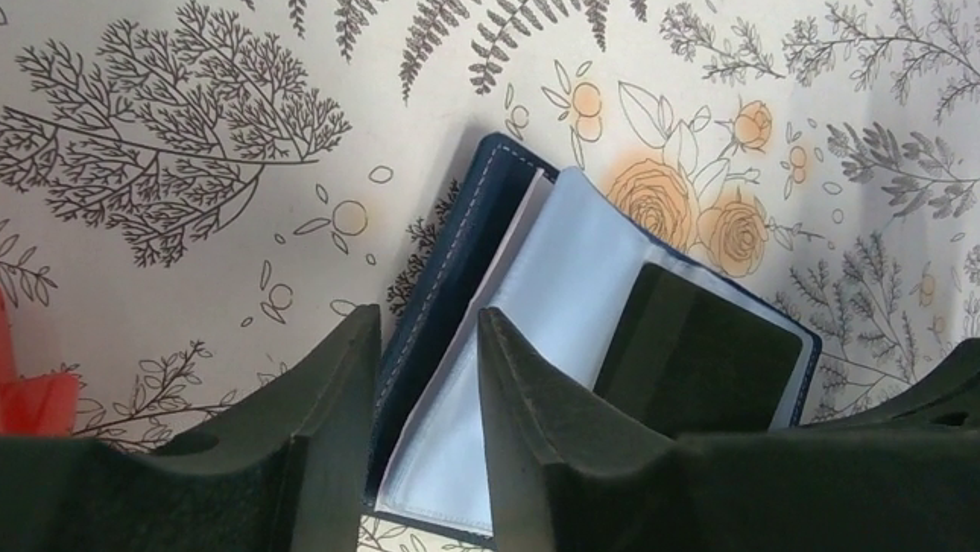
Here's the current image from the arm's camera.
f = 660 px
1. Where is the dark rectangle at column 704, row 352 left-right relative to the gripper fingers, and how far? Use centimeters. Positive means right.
8.3
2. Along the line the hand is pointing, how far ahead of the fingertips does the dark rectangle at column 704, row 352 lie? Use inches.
0.7
